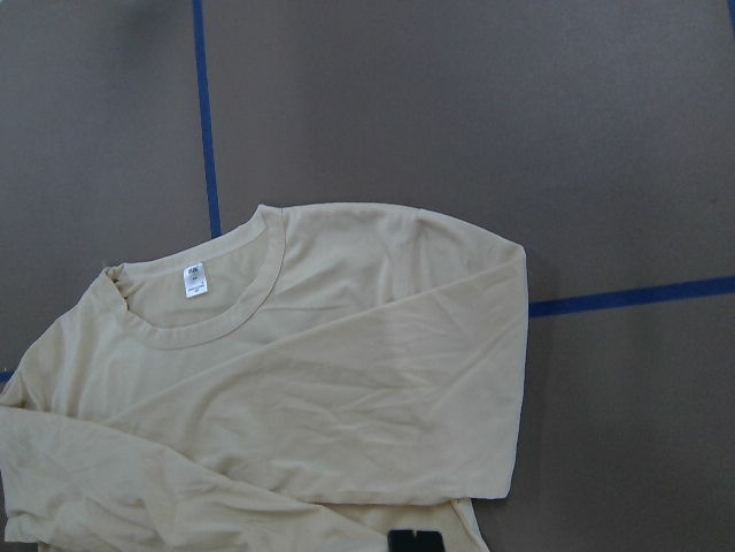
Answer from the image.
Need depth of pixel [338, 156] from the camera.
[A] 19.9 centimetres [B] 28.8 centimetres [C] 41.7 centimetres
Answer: C
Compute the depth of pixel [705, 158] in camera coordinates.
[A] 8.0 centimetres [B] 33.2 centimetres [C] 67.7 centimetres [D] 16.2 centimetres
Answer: B
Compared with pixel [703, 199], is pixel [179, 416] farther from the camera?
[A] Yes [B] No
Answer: A
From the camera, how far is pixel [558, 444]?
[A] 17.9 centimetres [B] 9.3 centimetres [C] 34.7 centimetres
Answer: C
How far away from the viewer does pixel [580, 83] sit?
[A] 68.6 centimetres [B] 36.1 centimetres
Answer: B
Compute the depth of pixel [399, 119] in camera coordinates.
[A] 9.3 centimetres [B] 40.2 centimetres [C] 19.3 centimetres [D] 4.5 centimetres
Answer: B
